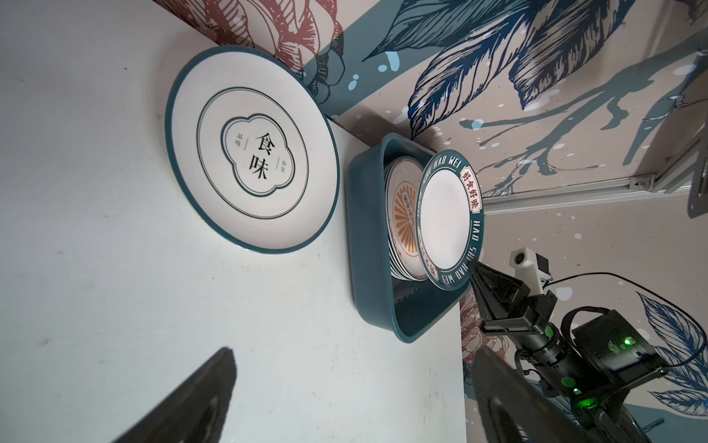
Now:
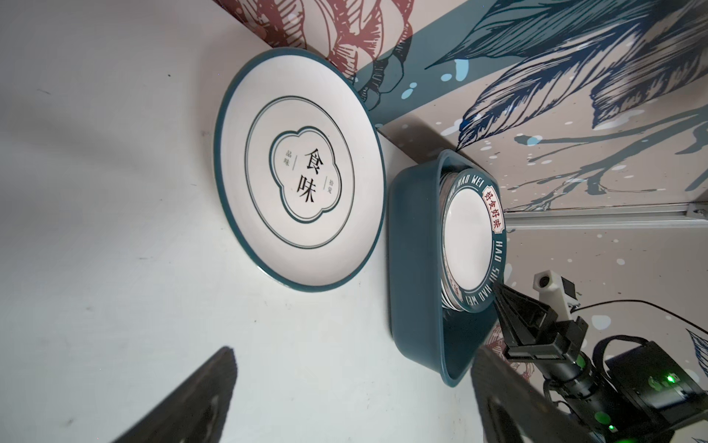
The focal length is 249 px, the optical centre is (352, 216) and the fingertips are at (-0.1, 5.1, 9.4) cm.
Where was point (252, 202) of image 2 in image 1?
[205, 176]
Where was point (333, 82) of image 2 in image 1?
[278, 74]
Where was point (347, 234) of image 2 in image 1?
[303, 208]
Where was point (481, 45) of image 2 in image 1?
[403, 38]
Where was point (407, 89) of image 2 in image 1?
[351, 81]
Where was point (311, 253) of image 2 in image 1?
[267, 222]
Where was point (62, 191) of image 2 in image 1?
[31, 158]
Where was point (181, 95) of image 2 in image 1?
[136, 85]
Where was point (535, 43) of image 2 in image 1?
[447, 34]
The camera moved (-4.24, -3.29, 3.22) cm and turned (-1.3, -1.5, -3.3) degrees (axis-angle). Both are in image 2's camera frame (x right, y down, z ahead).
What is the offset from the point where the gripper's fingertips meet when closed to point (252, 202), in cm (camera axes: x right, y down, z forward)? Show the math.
Same point in image 1: (205, 176)
Lens distortion: small
Corrected for the turn = (205, 176) rotated by (1.3, 1.5, 3.3) degrees = (216, 163)
Disparity in y = 163 − 202 = -39 px
Pixels from centre = 163 − 216 = -53 px
Depth = (focal length × move down − pixels from centre × move ahead) ÷ disparity = (249 × (-3.29) − (-53) × 3.22) ÷ (-39) = (-819.21 − (-170.66)) ÷ (-39) = -648.55 ÷ (-39) = 16.6 cm
Right of the camera = (x − centre x) × depth ÷ focal length = (252 − 352) × 16.6 ÷ 249 = -6.7 cm
Down from the camera = (y − centre y) × depth ÷ focal length = (202 − 216) × 16.6 ÷ 249 = -0.9 cm
Offset = (right, down, depth) − fingertips = (-6.7, -0.9, 16.6) − (-0.1, 5.1, 9.4) = (-6.6, -6.0, 7.2) cm
Between the fingers? no
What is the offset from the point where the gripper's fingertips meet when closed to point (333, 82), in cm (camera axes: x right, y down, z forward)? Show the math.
Same point in image 1: (278, 74)
Lens distortion: small
Corrected for the turn = (278, 74) rotated by (1.3, 1.5, 3.3) degrees = (293, 64)
Disparity in x = 293 − 333 = -40 px
Pixels from centre = 293 − 352 = -59 px
Depth = (focal length × move right − pixels from centre × move ahead) ÷ disparity = (249 × (-4.24) − (-59) × 3.22) ÷ (-40) = (-1055.76 − (-189.98)) ÷ (-40) = -865.78 ÷ (-40) = 21.6 cm
Right of the camera ≈ -1.7 cm
Down from the camera ≈ -10.8 cm
Offset = (right, down, depth) − fingertips = (-1.7, -10.8, 21.6) − (-0.1, 5.1, 9.4) = (-1.6, -15.9, 12.2) cm
Between the fingers? no
